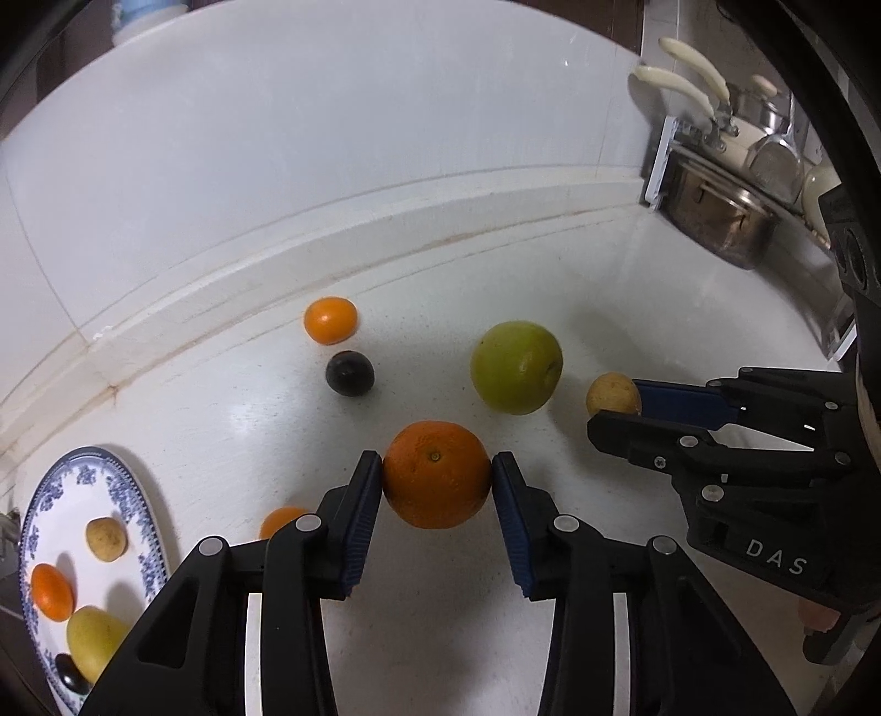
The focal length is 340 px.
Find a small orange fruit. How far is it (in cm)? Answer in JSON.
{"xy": [435, 466], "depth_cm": 10.5}
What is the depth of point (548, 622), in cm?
11.3
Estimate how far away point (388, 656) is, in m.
0.104
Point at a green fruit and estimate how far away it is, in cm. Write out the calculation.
Position in the image: (518, 356)
Edges: (497, 410), (533, 323)
Size in pixels = √((533 − 497)² + (410 − 323)²) = 94 px
Physical size ≈ 4.6 cm
Distance = focal length × physical size ÷ size in pixels = 340 × 4.6 ÷ 94 = 16.6 cm
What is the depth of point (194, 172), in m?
0.151
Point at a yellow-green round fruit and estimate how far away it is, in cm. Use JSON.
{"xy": [613, 391], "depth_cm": 13.1}
